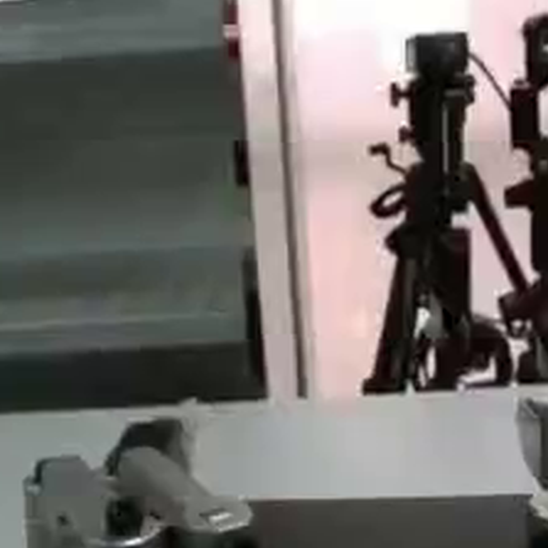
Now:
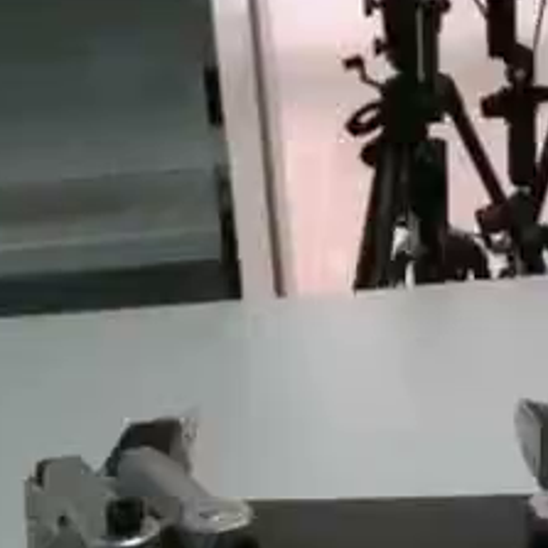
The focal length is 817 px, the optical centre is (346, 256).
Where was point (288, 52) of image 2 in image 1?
[315, 132]
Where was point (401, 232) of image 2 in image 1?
[424, 314]
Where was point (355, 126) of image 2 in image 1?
[379, 208]
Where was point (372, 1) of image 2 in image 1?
[398, 92]
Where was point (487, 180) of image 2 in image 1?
[510, 268]
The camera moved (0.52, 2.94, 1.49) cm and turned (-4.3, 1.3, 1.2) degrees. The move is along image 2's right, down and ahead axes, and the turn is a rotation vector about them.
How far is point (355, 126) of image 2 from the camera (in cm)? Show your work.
In image 1: (379, 208)
Lens distortion: small
Corrected for the turn = (379, 208) rotated by (4.3, -1.3, -1.2) degrees = (359, 146)
Parallax in y = 146 − 126 = 20 px
Pixels from centre = 146 − 256 = -110 px
Depth = (focal length × move down − pixels from centre × move ahead) ÷ parallax = (817 × 2.94 − (-110) × 1.49) ÷ 20 = (2401.98 − (-163.9)) ÷ 20 = 2565.88 ÷ 20 = 128.3 cm
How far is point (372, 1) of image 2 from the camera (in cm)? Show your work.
In image 1: (398, 92)
Lens distortion: small
Corrected for the turn = (398, 92) rotated by (4.3, -1.3, -1.2) degrees = (376, 26)
Parallax in y = 26 − 1 = 25 px
Pixels from centre = 26 − 256 = -230 px
Depth = (focal length × move down − pixels from centre × move ahead) ÷ parallax = (817 × 2.94 − (-230) × 1.49) ÷ 25 = (2401.98 − (-342.7)) ÷ 25 = 2744.68 ÷ 25 = 109.8 cm
